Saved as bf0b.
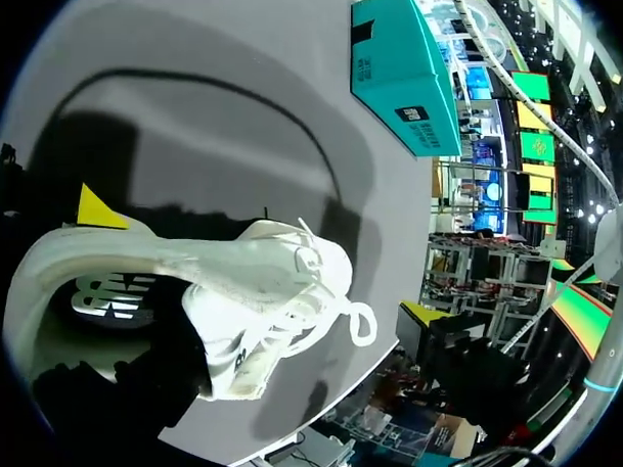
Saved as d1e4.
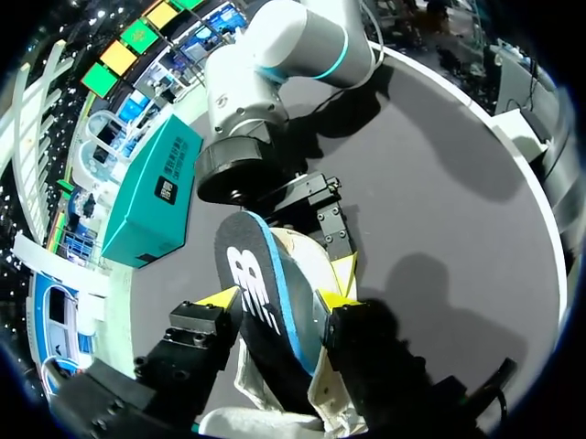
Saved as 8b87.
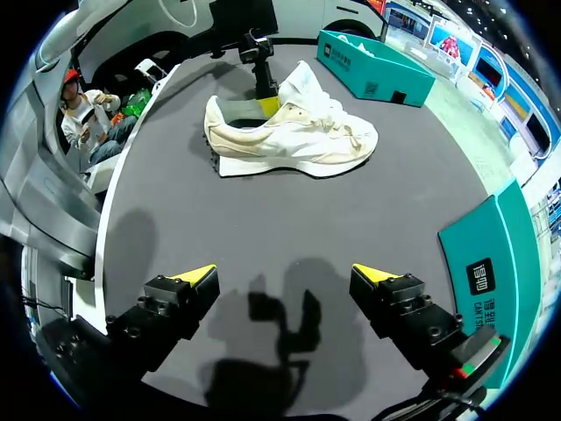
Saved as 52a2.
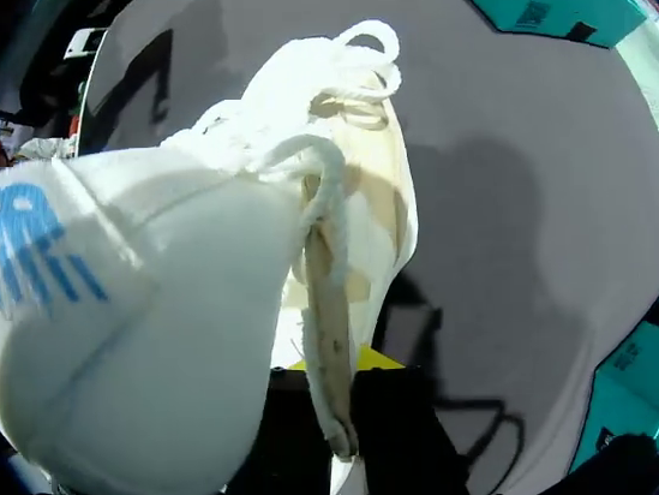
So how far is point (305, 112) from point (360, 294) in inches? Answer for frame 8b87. ~8.4 inches
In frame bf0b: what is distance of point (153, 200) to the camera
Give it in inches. ~5.2 inches
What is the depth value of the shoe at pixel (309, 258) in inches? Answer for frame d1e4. ~5.7 inches
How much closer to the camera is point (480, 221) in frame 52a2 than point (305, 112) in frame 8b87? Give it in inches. 2.0 inches
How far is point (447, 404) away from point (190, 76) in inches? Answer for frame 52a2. ~16.7 inches
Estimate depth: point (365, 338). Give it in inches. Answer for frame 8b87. ~7.0 inches
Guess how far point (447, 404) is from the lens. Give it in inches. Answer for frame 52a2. ~7.0 inches
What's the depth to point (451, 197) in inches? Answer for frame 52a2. ~6.8 inches
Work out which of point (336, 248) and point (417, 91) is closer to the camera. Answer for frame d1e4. point (336, 248)
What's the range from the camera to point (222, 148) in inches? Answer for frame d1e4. ~5.1 inches
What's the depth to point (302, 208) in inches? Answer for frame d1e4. ~7.1 inches
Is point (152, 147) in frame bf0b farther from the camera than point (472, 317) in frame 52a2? no
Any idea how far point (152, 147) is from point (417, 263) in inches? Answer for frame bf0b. ~30.1 inches
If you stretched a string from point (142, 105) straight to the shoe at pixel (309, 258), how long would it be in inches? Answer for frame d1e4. ~273.9 inches
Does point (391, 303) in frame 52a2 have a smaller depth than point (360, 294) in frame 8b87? no
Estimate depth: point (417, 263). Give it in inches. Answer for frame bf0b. ~26.9 inches
